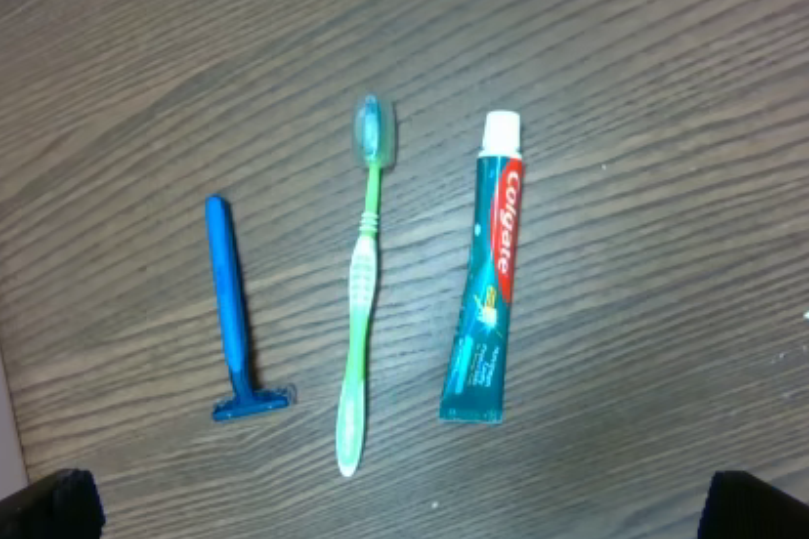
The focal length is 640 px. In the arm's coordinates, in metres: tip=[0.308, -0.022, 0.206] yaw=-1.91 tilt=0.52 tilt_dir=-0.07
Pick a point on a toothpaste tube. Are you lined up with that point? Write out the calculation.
Toothpaste tube: at (471, 393)
Going straight down, the gripper lands at: (459, 382)
Gap right in the picture ≈ 0.005 m
Gap up in the picture ≈ -0.006 m
Picture right, in the arm's axes = (cos(yaw), sin(yaw)) = (cos(-1.91), sin(-1.91)) = (-0.333, -0.943)
Picture up, in the arm's axes = (-sin(yaw), cos(yaw)) = (0.943, -0.333)
Move = gap right × picture right + gap up × picture up = 0.005 × (-0.333, -0.943) + (-0.006) × (0.943, -0.333) = (-0.007, -0.003) m
Goal = tip + move = (0.308, -0.022) + (-0.007, -0.003) = (0.301, -0.025) m
Length of the move = √((-0.007)² + (-0.003)²) = 0.008 m
Lined up (within 0.02 m)? 0.008 < 0.02, so yes
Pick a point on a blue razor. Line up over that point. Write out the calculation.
Blue razor: at (251, 403)
Going straight down, the gripper lands at: (459, 382)
Gap right in the picture ≈ -0.104 m
Gap up in the picture ≈ -0.014 m
Picture right, in the arm's axes = (cos(yaw), sin(yaw)) = (cos(-1.91), sin(-1.91)) = (-0.333, -0.943)
Picture up, in the arm's axes = (-sin(yaw), cos(yaw)) = (0.943, -0.333)
Move = gap right × picture right + gap up × picture up = -0.104 × (-0.333, -0.943) + (-0.014) × (0.943, -0.333) = (0.021, 0.103) m
Goal = tip + move = (0.308, -0.022) + (0.021, 0.103) = (0.329, 0.081) m
Length of the move = √(0.021² + 0.103²) = 0.105 m
Already lined up (within 0.02 m)? 0.105 ≥ 0.02, so no
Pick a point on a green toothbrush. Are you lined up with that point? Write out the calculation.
Green toothbrush: at (372, 116)
Going straight down, the gripper lands at: (459, 382)
Gap right in the picture ≈ -0.042 m
Gap up in the picture ≈ 0.128 m
Picture right, in the arm's axes = (cos(yaw), sin(yaw)) = (cos(-1.91), sin(-1.91)) = (-0.333, -0.943)
Picture up, in the arm's axes = (-sin(yaw), cos(yaw)) = (0.943, -0.333)
Move = gap right × picture right + gap up × picture up = -0.042 × (-0.333, -0.943) + 0.128 × (0.943, -0.333) = (0.135, -0.003) m
Goal = tip + move = (0.308, -0.022) + (0.135, -0.003) = (0.443, -0.025) m
Length of the move = √(0.135² + (-0.003)²) = 0.135 m
Lined up (within 0.02 m)? 0.135 ≥ 0.02, so no
